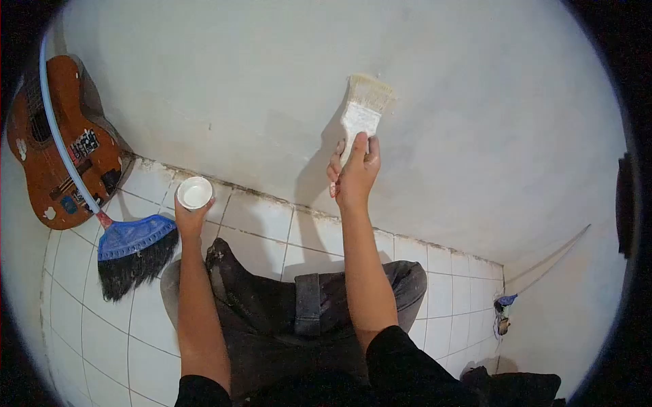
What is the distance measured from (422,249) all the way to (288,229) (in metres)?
0.576

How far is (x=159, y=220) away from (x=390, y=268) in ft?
2.000

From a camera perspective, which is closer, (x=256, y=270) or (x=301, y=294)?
(x=301, y=294)

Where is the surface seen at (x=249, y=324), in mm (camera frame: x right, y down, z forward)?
(-135, 247, 367)

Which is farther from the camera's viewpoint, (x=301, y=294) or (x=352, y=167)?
(x=301, y=294)

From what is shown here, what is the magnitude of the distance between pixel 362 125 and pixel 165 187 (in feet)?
1.889

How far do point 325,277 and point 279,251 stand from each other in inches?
6.65

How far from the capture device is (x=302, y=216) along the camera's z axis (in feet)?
2.164

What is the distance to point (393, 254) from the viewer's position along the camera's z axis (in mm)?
725

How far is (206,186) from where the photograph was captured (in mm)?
459

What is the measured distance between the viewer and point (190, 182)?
0.456 m

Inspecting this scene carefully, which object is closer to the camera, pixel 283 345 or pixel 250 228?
pixel 283 345

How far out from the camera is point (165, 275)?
329mm

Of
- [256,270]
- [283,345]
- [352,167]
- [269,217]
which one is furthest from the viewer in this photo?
[269,217]

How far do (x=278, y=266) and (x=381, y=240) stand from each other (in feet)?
1.260

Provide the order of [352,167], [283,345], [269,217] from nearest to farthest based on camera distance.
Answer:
[352,167]
[283,345]
[269,217]

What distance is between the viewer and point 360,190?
33.5cm

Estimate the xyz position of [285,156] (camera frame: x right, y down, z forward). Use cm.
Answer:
(-6.6, -11.3, 47.4)

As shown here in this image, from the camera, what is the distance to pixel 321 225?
0.670 m

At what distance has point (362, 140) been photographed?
32.2 centimetres

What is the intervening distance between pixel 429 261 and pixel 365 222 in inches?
25.79

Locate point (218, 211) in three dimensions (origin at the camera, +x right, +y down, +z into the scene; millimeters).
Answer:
(-278, 16, 560)

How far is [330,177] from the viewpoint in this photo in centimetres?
35.2
